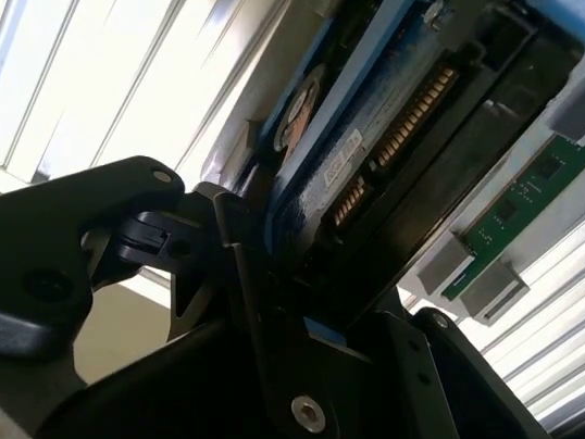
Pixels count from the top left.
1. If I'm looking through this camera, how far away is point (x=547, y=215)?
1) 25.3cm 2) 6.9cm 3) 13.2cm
1) 25.3cm
